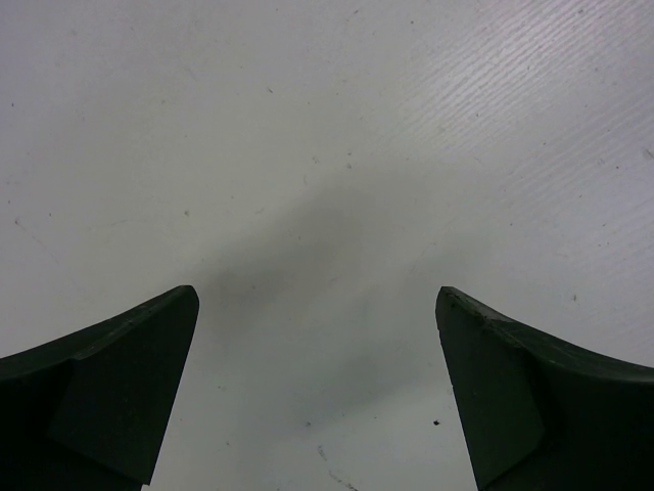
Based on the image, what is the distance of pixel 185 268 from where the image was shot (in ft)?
0.81

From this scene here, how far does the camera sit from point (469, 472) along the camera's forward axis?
0.800 feet

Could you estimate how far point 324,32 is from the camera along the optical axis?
20.2cm

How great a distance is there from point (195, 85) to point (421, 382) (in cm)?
21.3

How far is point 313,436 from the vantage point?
0.26 meters

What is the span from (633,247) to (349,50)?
174 millimetres

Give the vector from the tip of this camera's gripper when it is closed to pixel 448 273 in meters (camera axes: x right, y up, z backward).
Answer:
(0.071, 0.004, -0.069)

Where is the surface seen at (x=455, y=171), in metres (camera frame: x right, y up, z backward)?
(0.065, 0.041, -0.206)

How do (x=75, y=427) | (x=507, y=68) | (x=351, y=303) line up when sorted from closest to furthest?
(x=75, y=427) → (x=507, y=68) → (x=351, y=303)

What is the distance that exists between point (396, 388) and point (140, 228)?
7.28 inches

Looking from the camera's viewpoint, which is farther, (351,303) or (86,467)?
(351,303)

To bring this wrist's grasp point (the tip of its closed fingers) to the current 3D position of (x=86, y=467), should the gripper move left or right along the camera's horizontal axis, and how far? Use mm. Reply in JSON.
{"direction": "left", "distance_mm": 46}

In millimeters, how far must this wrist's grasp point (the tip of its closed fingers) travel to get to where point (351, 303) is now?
86

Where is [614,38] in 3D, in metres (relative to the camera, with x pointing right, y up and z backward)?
(0.130, 0.097, -0.181)

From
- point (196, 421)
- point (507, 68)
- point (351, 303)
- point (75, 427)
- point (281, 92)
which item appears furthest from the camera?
point (196, 421)

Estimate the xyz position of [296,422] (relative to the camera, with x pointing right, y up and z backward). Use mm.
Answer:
(-21, -111, -258)

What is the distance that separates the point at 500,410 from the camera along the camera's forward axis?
3.70 inches

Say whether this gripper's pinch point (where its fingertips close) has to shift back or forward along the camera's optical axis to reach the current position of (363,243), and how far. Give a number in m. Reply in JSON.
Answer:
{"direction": "forward", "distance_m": 0.074}

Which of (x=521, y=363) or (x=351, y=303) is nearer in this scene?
(x=521, y=363)

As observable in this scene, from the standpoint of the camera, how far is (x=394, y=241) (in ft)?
0.72

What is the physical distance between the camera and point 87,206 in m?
0.25

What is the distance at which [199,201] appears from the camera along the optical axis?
0.771 ft

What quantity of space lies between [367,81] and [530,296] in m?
0.14

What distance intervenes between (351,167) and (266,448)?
0.19 metres

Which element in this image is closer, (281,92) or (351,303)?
(281,92)

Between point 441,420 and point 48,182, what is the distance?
286mm

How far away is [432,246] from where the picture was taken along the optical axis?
0.22 m
